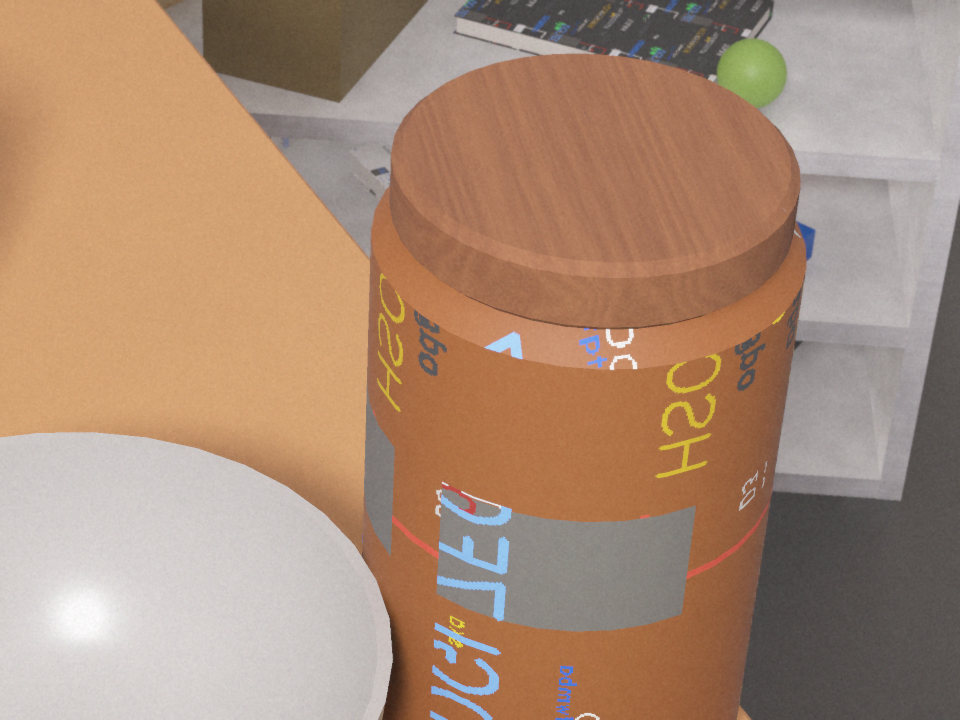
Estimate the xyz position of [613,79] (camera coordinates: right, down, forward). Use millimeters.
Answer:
(27, -56, 502)

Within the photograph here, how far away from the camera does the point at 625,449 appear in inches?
18.49

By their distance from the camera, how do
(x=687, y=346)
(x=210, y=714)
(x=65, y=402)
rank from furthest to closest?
(x=65, y=402) → (x=210, y=714) → (x=687, y=346)

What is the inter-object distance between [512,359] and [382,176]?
4.521 ft

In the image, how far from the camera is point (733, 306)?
1.533 ft

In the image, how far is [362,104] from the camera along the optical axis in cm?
167.9

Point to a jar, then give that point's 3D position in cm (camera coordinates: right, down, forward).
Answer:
(577, 390), at (1.8, 0.6, 46.1)

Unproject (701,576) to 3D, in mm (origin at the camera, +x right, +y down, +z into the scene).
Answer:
(44, 43, 499)

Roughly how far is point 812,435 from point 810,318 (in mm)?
146

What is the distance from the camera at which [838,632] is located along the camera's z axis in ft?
5.627

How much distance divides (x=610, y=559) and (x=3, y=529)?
15.2cm

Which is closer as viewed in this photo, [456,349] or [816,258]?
[456,349]

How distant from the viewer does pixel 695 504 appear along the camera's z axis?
48.5cm

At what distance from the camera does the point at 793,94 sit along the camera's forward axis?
1.717m

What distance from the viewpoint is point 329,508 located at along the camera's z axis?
627 millimetres

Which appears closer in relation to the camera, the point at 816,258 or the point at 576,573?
the point at 576,573

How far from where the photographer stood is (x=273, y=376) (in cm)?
66.9
